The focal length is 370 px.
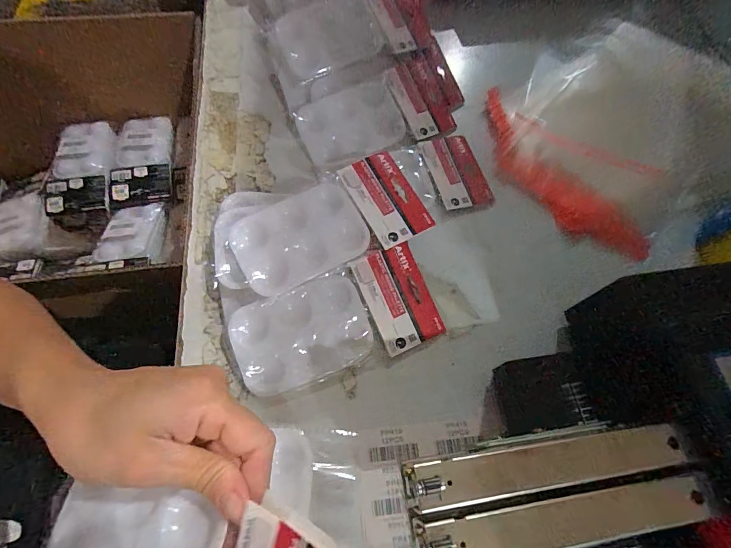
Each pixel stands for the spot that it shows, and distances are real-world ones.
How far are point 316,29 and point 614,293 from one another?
441mm

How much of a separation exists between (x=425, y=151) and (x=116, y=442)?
40.5cm

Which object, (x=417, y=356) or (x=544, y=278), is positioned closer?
(x=417, y=356)

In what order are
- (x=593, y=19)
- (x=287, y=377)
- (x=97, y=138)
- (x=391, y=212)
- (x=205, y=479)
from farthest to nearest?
(x=97, y=138), (x=593, y=19), (x=391, y=212), (x=287, y=377), (x=205, y=479)

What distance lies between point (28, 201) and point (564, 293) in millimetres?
951

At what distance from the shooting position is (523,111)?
474 mm

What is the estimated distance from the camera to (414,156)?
1.461 feet

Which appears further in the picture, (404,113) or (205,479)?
(404,113)

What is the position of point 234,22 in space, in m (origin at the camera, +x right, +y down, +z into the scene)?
(-0.196, -0.378, 0.554)

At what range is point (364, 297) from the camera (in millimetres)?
358

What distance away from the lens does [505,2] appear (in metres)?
0.563

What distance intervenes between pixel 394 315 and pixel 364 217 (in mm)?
102

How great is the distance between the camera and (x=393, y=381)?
35.2 cm

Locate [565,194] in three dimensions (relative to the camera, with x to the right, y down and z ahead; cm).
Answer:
(23.3, -9.2, 42.9)

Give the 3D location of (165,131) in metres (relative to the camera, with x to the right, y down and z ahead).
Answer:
(-0.368, -0.261, 0.677)

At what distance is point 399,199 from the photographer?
388 millimetres

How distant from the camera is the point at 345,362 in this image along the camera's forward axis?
0.349 metres

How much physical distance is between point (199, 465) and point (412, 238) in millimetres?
269

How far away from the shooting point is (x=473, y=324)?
37.6cm

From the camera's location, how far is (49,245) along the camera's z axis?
0.696 metres

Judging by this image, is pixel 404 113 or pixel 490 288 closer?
pixel 490 288

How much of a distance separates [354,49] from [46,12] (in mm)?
433

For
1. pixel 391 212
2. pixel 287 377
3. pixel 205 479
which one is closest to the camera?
pixel 205 479
